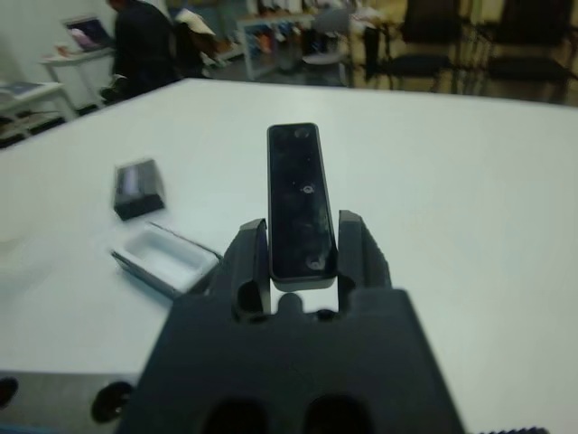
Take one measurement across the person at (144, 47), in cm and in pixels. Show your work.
True size ≈ 39.8 cm
Edges: (115, 50), (172, 45)
Size in the image = √((172 − 115)² + (50 − 45)²) = 57 px
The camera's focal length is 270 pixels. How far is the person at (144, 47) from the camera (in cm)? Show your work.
Distance = focal length × true size ÷ size in the image = 270 × 39.8 ÷ 57 = 188.5 cm
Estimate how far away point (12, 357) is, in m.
0.20
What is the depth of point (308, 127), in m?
0.14
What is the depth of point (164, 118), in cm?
60.3
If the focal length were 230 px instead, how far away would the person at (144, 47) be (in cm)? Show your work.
Distance = focal length × true size ÷ size in the image = 230 × 39.8 ÷ 57 = 160.6 cm
